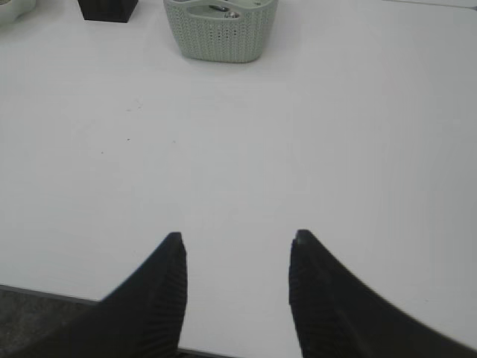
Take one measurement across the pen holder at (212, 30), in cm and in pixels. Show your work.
True span ≈ 13.1 cm
Edges: (172, 31), (269, 31)
Span in the image = 269 - 172 = 97 px
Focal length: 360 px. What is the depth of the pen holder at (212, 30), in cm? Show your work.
Depth = focal length · true span / span in the image = 360 · 13.1 / 97 = 48.6 cm
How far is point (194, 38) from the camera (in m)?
0.495
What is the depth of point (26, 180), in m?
0.401
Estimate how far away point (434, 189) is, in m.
0.398
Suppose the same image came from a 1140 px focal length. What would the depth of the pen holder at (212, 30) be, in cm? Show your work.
Depth = focal length · true span / span in the image = 1140 · 13.1 / 97 = 154.0 cm
